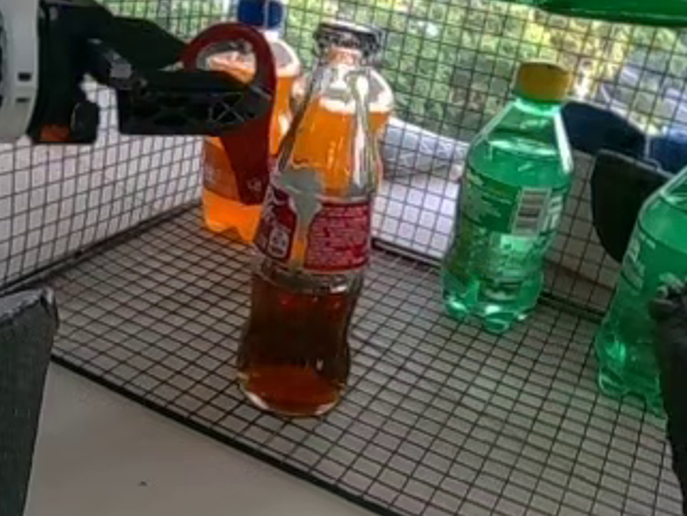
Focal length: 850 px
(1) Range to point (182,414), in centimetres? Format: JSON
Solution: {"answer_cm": 37.8}
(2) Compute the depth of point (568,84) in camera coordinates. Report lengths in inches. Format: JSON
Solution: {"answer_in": 18.2}
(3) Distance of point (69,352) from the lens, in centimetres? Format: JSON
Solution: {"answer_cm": 40.0}
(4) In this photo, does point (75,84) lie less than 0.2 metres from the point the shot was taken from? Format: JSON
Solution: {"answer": false}
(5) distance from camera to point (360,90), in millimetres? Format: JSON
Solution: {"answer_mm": 366}
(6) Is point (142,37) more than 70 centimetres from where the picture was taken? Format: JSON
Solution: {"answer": false}
